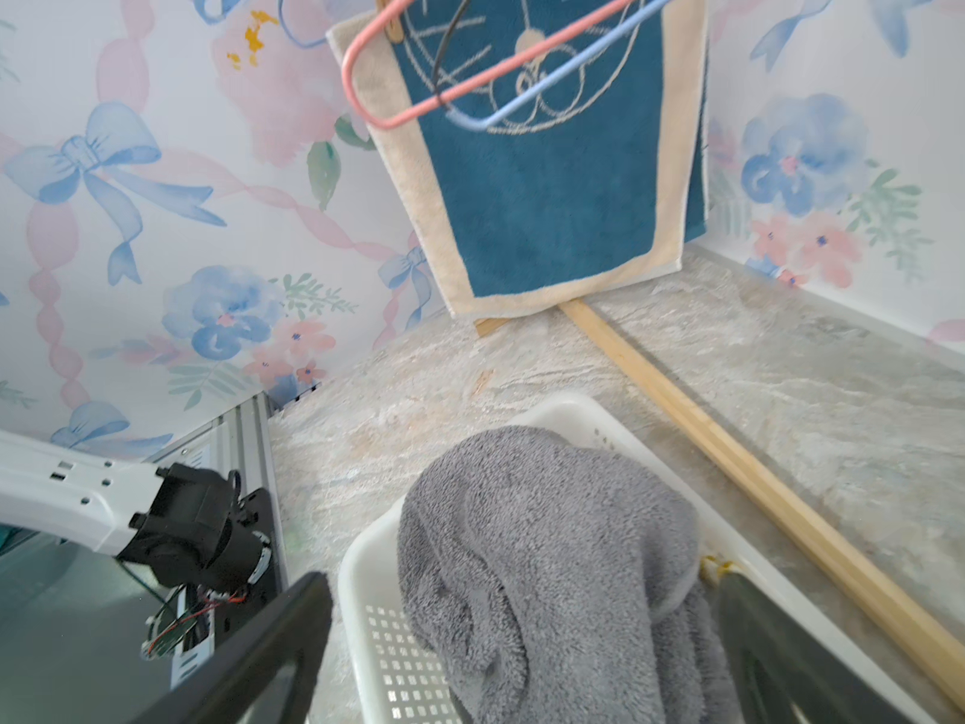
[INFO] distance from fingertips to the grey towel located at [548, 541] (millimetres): 151
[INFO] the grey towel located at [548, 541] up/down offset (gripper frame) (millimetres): 106 down
